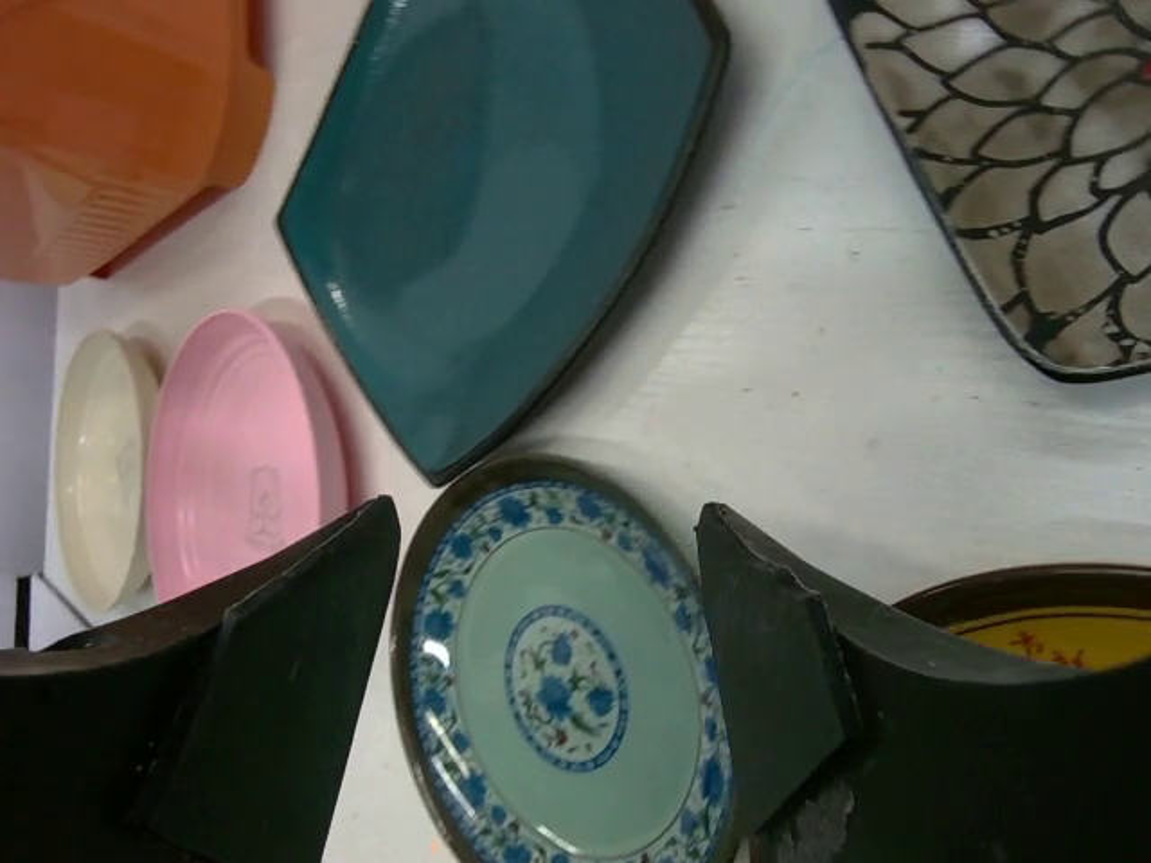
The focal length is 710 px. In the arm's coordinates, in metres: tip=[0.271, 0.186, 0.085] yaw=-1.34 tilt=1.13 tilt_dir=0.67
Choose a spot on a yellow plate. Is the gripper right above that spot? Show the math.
Yellow plate: pixel (1081, 615)
Where the gripper would land: (712, 514)
Offset right in the picture ≈ 0.086 m
Offset up in the picture ≈ -0.017 m
Picture right, in the arm's axes = (cos(yaw), sin(yaw)) = (cos(-1.34), sin(-1.34)) = (0.229, -0.973)
Picture up, in the arm's axes = (-sin(yaw), cos(yaw)) = (0.973, 0.229)
Move = offset right × picture right + offset up × picture up = 0.086 × (0.229, -0.973) + (-0.017) × (0.973, 0.229) = (0.003, -0.088) m
Target = tip + move = (0.271, 0.186) + (0.003, -0.088) = (0.274, 0.098) m
Distance to move = √(0.003² + (-0.088)²) = 0.088 m
Lined up (within 0.02 m)? 0.088 ≥ 0.02, so no
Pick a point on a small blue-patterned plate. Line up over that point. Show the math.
Small blue-patterned plate: pixel (558, 696)
Where the gripper would land: (712, 514)
Offset right in the picture ≈ -0.059 m
Offset up in the picture ≈ -0.062 m
Picture right, in the arm's axes = (cos(yaw), sin(yaw)) = (cos(-1.34), sin(-1.34)) = (0.229, -0.973)
Picture up, in the arm's axes = (-sin(yaw), cos(yaw)) = (0.973, 0.229)
Move = offset right × picture right + offset up × picture up = -0.059 × (0.229, -0.973) + (-0.062) × (0.973, 0.229) = (-0.074, 0.043) m
Target = tip + move = (0.271, 0.186) + (-0.074, 0.043) = (0.197, 0.229) m
Distance to move = √((-0.074)² + 0.043²) = 0.086 m
Already lined up (within 0.02 m)? 0.086 ≥ 0.02, so no
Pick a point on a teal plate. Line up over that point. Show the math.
Teal plate: pixel (493, 166)
Where the gripper would land: (712, 514)
Offset right in the picture ≈ -0.078 m
Offset up in the picture ≈ 0.121 m
Picture right, in the arm's axes = (cos(yaw), sin(yaw)) = (cos(-1.34), sin(-1.34)) = (0.229, -0.973)
Picture up, in the arm's axes = (-sin(yaw), cos(yaw)) = (0.973, 0.229)
Move = offset right × picture right + offset up × picture up = -0.078 × (0.229, -0.973) + 0.121 × (0.973, 0.229) = (0.100, 0.104) m
Target = tip + move = (0.271, 0.186) + (0.100, 0.104) = (0.371, 0.290) m
Distance to move = √(0.100² + 0.104²) = 0.144 m
Already lined up (within 0.02 m)? 0.144 ≥ 0.02, so no
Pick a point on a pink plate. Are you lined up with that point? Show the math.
Pink plate: pixel (245, 459)
Where the gripper would land: (712, 514)
Offset right in the picture ≈ -0.291 m
Offset up in the picture ≈ 0.022 m
Picture right, in the arm's axes = (cos(yaw), sin(yaw)) = (cos(-1.34), sin(-1.34)) = (0.229, -0.973)
Picture up, in the arm's axes = (-sin(yaw), cos(yaw)) = (0.973, 0.229)
Move = offset right × picture right + offset up × picture up = -0.291 × (0.229, -0.973) + 0.022 × (0.973, 0.229) = (-0.045, 0.288) m
Target = tip + move = (0.271, 0.186) + (-0.045, 0.288) = (0.226, 0.474) m
Distance to move = √((-0.045)² + 0.288²) = 0.291 m
Lined up (within 0.02 m)? 0.291 ≥ 0.02, so no
